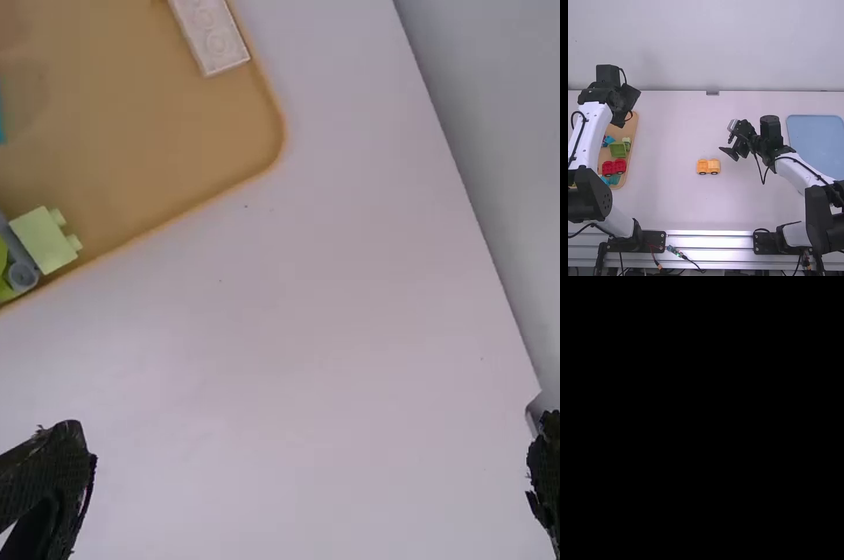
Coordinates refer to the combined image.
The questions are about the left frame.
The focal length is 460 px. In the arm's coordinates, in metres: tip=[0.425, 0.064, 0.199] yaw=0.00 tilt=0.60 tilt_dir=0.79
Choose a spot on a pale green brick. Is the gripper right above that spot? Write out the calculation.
Pale green brick: at (45, 239)
Going straight down, the gripper lands at: (157, 322)
Error right in the image ≈ -0.061 m
Error up in the image ≈ 0.051 m
Image right, in the arm's axes = (cos(yaw), sin(yaw)) = (cos(0.00), sin(0.00)) = (1.000, 0.000)
Image up, in the arm's axes = (-sin(yaw), cos(yaw)) = (0.000, 1.000)
Move = error right × image right + error up × image up = -0.061 × (1.000, 0.000) + 0.051 × (0.000, 1.000) = (-0.061, 0.051) m
New position = tip + move = (0.425, 0.064) + (-0.061, 0.051) = (0.364, 0.115) m
Distance to move = √((-0.061)² + 0.051²) = 0.080 m
Lined up (within 0.02 m)? 0.080 ≥ 0.02, so no
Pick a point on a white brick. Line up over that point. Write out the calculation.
White brick: at (210, 36)
Going straight down, the gripper lands at: (157, 322)
Error right in the image ≈ 0.032 m
Error up in the image ≈ 0.182 m
Image right, in the arm's axes = (cos(yaw), sin(yaw)) = (cos(0.00), sin(0.00)) = (1.000, 0.000)
Image up, in the arm's axes = (-sin(yaw), cos(yaw)) = (0.000, 1.000)
Move = error right × image right + error up × image up = 0.032 × (1.000, 0.000) + 0.182 × (0.000, 1.000) = (0.032, 0.182) m
New position = tip + move = (0.425, 0.064) + (0.032, 0.182) = (0.457, 0.246) m
Distance to move = √(0.032² + 0.182²) = 0.185 m
Lined up before the move (within 0.02 m)? 0.185 ≥ 0.02, so no
